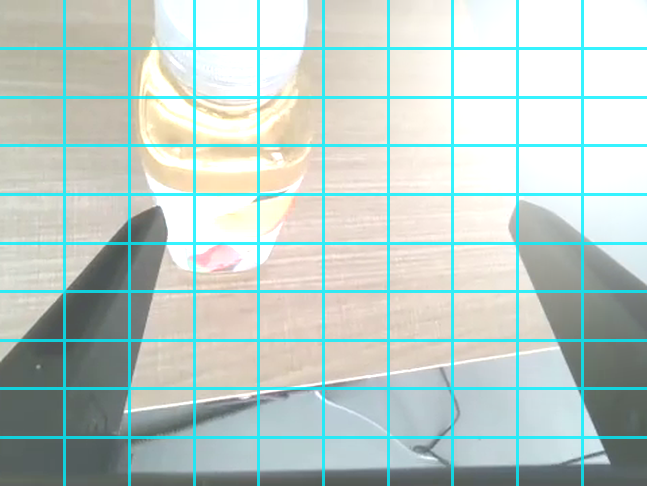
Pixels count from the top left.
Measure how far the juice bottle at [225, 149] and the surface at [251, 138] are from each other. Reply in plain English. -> 0.8 cm
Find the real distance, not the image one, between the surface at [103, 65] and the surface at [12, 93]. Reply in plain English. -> roughly 5.8 cm
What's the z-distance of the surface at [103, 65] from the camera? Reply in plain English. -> 28.5 cm, roughly.
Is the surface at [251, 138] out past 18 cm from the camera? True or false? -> False
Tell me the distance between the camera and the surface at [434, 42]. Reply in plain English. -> It's roughly 36.6 cm from the lens.
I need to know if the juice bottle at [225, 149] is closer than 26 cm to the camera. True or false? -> True
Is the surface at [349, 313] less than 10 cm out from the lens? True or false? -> False
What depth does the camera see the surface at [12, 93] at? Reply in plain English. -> 26.4 cm from the camera.
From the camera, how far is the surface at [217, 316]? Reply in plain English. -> I'd say 25.9 cm.
